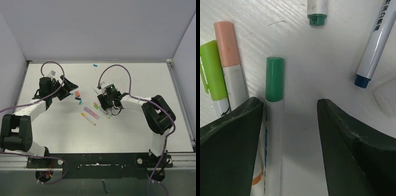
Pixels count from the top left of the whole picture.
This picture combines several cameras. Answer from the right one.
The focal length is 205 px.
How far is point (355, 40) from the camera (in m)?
0.141
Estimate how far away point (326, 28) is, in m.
0.140
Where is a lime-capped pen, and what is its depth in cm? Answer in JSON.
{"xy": [211, 76], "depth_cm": 14.0}
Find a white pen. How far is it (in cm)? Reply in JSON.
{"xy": [270, 152], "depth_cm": 15.3}
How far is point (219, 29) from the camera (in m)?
0.136
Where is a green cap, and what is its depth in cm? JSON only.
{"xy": [274, 79], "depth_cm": 14.0}
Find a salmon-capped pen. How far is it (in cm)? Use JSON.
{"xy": [227, 42], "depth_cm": 13.7}
